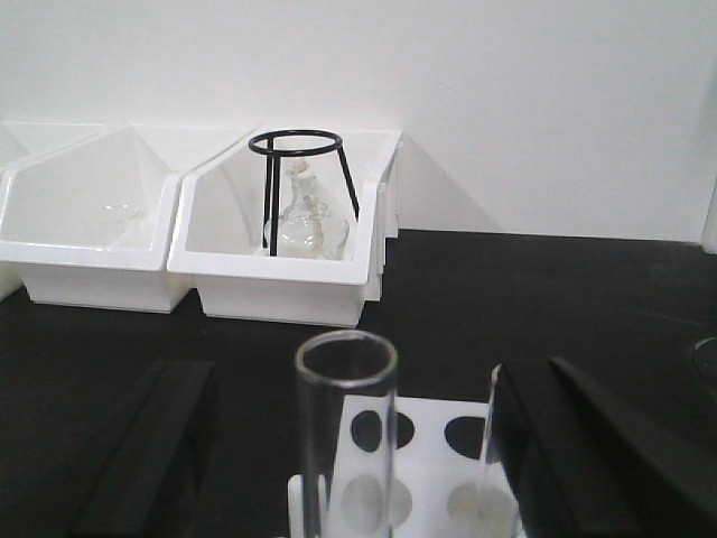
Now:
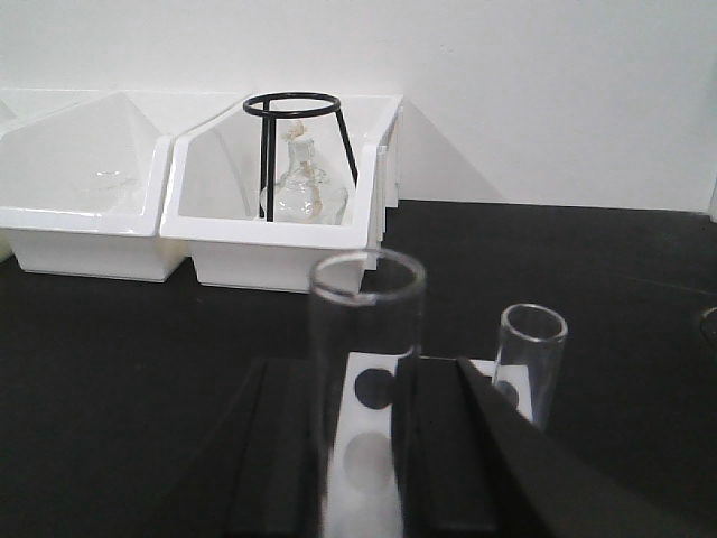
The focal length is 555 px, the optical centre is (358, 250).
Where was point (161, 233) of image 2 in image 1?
[169, 268]
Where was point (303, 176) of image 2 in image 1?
[305, 210]
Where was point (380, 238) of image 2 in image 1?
[380, 270]
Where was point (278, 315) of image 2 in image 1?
[281, 347]
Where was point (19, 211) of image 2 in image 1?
[31, 246]
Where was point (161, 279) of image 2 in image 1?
[168, 310]
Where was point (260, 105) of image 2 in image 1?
[264, 143]
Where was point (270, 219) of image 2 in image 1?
[273, 253]
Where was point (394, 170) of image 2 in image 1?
[394, 202]
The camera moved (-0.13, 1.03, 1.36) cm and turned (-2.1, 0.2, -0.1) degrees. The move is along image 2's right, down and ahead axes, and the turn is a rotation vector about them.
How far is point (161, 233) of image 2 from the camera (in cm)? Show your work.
In image 1: (169, 268)
Lens distortion: small
Corrected for the turn = (169, 268) rotated by (2.1, -0.2, 0.1) degrees = (167, 247)
Parallax in y = 247 - 233 = 14 px
Pixels from centre = 247 - 250 = -3 px
Depth = (focal length * move down - pixels from centre * move ahead) / parallax = (555 * 1.03 - (-3) * 1.36) / 14 = (571.65 - (-4.08)) / 14 = 575.73 / 14 = 41.1 cm
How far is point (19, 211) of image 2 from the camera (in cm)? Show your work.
In image 1: (31, 246)
Lens distortion: small
Corrected for the turn = (31, 246) rotated by (2.1, -0.2, 0.1) degrees = (28, 225)
Parallax in y = 225 - 211 = 14 px
Pixels from centre = 225 - 250 = -25 px
Depth = (focal length * move down - pixels from centre * move ahead) / parallax = (555 * 1.03 - (-25) * 1.36) / 14 = (571.65 - (-34)) / 14 = 605.65 / 14 = 43.3 cm
